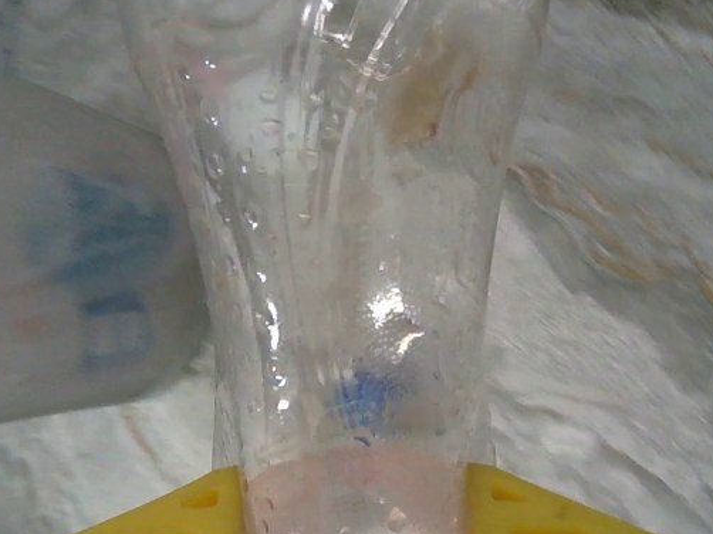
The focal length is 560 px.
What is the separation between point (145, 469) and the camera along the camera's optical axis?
420 millimetres

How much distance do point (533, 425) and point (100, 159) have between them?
0.978ft

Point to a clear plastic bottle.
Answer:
[354,306]

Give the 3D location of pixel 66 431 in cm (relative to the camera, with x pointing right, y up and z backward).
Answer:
(-26.6, -15.0, -49.5)

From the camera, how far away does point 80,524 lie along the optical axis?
466 mm

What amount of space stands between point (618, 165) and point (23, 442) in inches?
22.90

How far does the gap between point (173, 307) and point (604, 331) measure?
279 mm

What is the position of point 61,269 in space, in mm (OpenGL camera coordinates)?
(-179, -1, -333)

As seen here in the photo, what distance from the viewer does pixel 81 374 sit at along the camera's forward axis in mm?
347

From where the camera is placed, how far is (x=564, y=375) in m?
0.25

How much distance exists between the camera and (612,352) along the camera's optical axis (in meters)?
0.24

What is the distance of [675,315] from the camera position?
227 mm

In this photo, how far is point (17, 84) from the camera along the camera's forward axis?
12.55 inches

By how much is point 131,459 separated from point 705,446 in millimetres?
393

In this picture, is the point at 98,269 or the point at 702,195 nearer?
the point at 702,195

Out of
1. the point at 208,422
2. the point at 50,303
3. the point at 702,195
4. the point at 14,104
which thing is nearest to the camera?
the point at 702,195

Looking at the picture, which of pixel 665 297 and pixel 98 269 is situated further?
pixel 98 269

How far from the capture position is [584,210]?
254 mm
